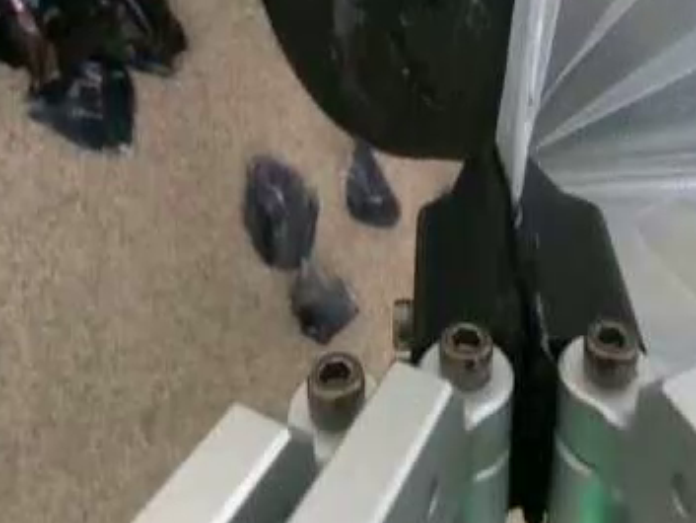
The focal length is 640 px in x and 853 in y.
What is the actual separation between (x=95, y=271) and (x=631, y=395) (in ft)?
1.147

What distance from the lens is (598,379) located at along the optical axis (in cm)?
8.4

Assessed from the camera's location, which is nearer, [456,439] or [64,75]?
[456,439]

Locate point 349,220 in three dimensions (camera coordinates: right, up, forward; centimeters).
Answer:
(0.4, 2.5, 50.5)

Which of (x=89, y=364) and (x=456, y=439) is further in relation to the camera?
(x=89, y=364)

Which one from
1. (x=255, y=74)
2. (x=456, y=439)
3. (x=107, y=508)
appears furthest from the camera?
(x=255, y=74)

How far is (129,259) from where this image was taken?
1.302 ft

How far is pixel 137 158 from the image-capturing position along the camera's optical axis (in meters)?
0.415

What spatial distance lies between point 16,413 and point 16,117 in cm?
12.1

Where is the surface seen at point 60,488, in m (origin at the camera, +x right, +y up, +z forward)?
(-0.139, -0.083, 0.349)

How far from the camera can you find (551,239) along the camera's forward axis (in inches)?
4.20

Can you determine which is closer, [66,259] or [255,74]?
[66,259]

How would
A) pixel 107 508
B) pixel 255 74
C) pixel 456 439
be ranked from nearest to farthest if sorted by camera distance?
1. pixel 456 439
2. pixel 107 508
3. pixel 255 74

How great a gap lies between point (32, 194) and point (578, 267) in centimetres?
34.3

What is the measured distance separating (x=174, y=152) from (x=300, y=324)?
0.119 metres

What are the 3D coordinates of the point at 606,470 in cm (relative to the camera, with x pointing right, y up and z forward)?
(3.5, -2.1, 8.3)

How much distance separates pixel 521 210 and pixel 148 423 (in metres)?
0.310

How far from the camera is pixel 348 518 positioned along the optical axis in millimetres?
67

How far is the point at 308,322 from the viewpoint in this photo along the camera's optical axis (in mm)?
458

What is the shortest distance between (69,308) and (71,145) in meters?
0.073

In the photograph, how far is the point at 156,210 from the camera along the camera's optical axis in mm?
414

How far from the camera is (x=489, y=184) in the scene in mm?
118

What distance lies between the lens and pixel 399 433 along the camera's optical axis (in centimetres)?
7.4
